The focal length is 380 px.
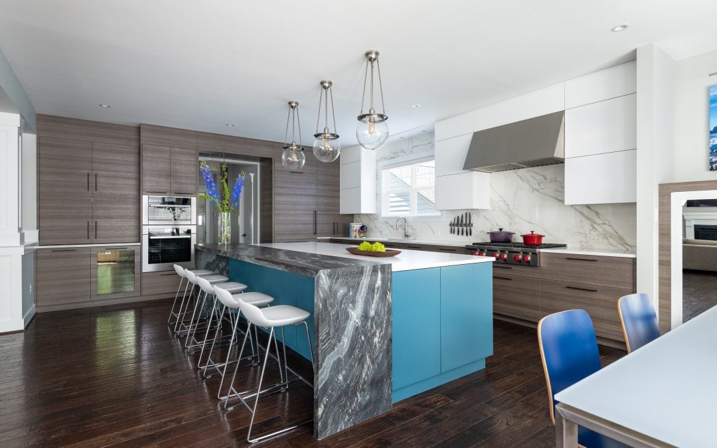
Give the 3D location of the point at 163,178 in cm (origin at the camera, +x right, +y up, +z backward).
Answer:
(-288, 68, -559)

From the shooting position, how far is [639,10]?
2.59 meters

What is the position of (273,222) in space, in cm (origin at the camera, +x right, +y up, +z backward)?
(-145, 3, -646)

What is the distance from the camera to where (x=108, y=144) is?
5340 millimetres

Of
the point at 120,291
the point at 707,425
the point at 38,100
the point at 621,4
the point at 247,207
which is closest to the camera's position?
the point at 707,425

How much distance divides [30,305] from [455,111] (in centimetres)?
576

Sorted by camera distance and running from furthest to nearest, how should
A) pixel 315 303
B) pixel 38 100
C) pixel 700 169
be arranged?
pixel 38 100
pixel 700 169
pixel 315 303

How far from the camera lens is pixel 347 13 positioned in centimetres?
260

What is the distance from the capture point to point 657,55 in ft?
10.2

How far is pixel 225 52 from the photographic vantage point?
10.4ft

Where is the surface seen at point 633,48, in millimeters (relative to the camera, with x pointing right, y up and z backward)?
(2278, 1460, -3137)

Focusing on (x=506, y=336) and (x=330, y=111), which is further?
(x=330, y=111)

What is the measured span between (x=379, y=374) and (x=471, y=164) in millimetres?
3111

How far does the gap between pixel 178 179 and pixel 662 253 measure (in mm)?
5888

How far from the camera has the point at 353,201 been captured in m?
6.88

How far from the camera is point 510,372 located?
287 cm

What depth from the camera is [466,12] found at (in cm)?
260

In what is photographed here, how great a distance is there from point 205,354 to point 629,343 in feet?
10.2

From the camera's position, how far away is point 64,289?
4.98 m

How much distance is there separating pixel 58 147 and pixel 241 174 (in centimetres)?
280

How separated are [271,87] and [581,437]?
385 centimetres

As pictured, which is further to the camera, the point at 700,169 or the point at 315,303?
the point at 700,169

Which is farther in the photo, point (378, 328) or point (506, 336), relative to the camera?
point (506, 336)
